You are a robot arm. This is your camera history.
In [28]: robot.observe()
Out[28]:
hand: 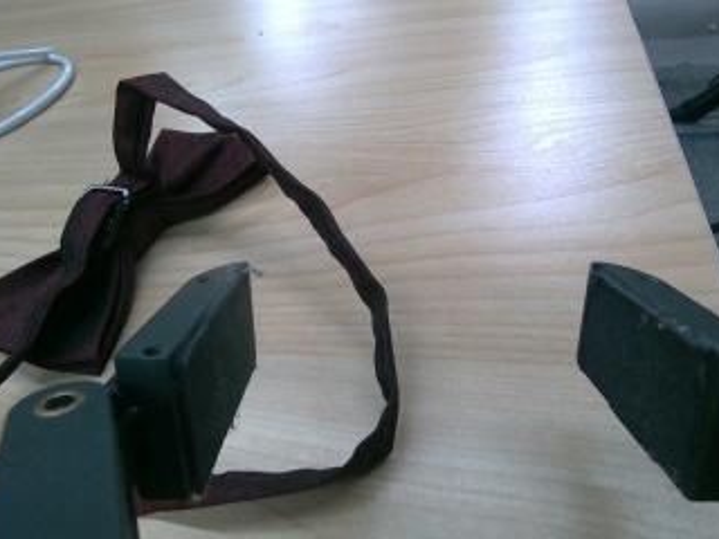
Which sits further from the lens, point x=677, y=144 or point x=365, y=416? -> point x=677, y=144
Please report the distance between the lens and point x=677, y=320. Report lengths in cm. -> 7.1
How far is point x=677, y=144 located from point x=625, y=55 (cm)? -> 7.3
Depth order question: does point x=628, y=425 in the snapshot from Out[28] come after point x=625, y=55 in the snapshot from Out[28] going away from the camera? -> No.
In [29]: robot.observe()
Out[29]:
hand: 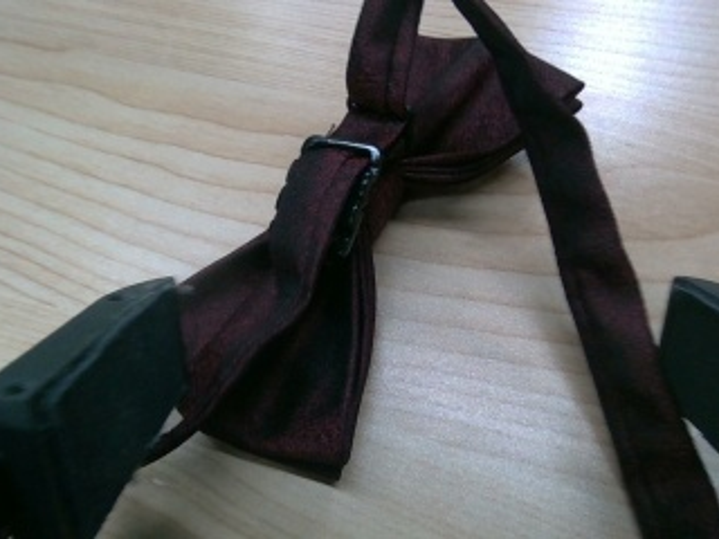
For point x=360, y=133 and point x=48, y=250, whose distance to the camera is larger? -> point x=48, y=250
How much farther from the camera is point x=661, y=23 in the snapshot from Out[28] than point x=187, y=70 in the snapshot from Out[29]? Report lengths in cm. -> 137.2
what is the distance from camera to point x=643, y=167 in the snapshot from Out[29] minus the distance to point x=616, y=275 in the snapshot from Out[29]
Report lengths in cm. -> 3.5
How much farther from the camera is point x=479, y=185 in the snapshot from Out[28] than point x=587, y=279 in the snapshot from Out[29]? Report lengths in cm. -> 9.0
